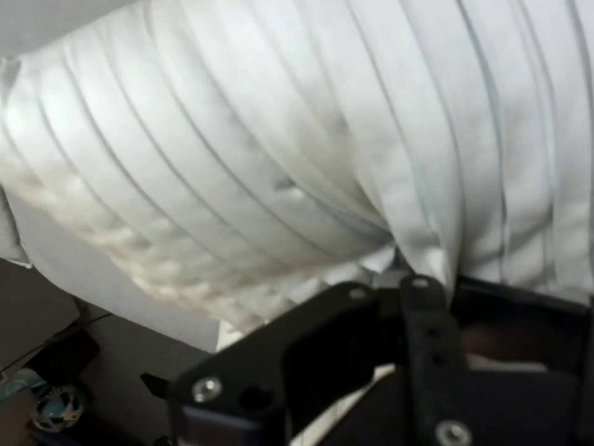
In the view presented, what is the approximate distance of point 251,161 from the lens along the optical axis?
0.129 m

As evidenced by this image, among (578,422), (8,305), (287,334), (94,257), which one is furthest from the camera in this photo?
(8,305)

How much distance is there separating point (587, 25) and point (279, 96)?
8.0cm

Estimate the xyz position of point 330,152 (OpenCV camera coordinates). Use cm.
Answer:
(0.9, -1.9, 12.3)

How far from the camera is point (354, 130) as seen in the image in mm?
117

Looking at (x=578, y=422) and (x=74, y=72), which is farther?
(x=74, y=72)

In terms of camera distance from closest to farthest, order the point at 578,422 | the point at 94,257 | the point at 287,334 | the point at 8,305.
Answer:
the point at 578,422, the point at 287,334, the point at 94,257, the point at 8,305

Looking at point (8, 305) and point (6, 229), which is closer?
point (6, 229)

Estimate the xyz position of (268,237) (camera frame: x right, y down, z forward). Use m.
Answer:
(-0.009, 0.004, 0.142)

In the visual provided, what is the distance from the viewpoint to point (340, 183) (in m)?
0.128

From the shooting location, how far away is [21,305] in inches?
55.71

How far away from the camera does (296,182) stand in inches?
5.19

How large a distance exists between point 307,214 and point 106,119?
62mm

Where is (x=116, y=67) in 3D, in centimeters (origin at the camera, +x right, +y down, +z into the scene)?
(-5.0, -4.3, 12.9)

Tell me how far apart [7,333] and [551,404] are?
1616 mm

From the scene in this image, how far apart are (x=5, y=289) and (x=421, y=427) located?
154.5 centimetres

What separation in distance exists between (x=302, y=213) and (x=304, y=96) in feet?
0.115

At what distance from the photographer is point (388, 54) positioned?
0.110 m

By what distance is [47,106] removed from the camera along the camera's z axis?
135 millimetres

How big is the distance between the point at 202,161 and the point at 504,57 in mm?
84

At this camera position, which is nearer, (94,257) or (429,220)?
(429,220)

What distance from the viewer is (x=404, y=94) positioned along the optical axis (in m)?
0.112

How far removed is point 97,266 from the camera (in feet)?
1.715
